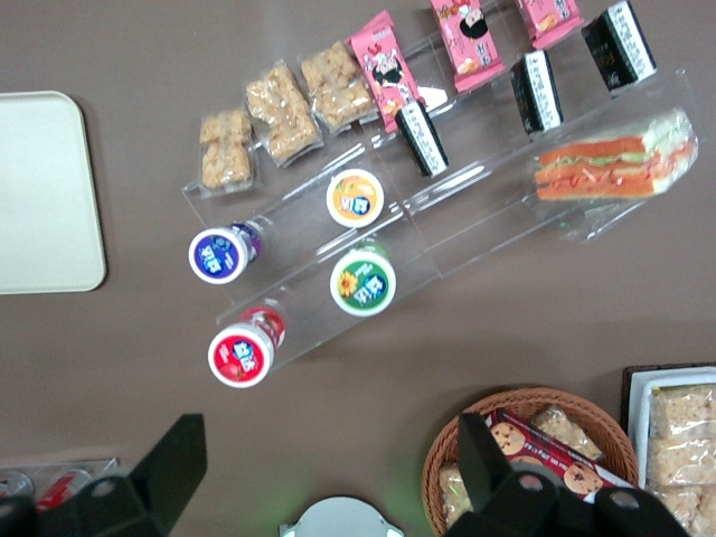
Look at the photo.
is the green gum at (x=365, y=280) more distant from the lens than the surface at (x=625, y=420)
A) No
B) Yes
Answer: A) No
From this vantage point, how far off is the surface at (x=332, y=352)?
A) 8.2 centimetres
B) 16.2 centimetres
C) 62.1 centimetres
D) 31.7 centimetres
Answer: C) 62.1 centimetres
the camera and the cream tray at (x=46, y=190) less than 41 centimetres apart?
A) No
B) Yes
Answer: A) No
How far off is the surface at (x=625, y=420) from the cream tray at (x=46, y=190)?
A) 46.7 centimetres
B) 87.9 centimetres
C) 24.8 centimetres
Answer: B) 87.9 centimetres
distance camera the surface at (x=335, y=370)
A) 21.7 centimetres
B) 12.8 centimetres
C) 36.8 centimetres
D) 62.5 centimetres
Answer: D) 62.5 centimetres
